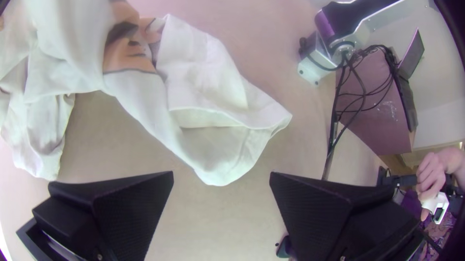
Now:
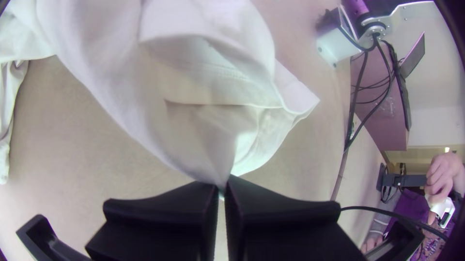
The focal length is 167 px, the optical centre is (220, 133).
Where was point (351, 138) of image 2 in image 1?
[333, 145]
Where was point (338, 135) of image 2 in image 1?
[320, 142]
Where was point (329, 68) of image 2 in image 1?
[310, 86]
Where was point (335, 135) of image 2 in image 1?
[316, 142]
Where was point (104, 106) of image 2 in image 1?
[142, 128]
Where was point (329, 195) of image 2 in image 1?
hidden
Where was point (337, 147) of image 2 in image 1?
[320, 153]
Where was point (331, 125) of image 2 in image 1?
[312, 135]
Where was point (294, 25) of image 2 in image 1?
[277, 55]
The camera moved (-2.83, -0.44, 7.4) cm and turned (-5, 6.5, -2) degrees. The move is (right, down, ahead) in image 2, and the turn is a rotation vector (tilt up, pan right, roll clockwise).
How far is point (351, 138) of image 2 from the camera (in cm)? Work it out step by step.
Same point in image 1: (333, 145)
Lens distortion: too large to triangulate
Estimated depth ≈ 20.4 cm
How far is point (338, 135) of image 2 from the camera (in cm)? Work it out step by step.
Same point in image 1: (320, 142)
Lens distortion: too large to triangulate
Estimated depth ≈ 20.3 cm
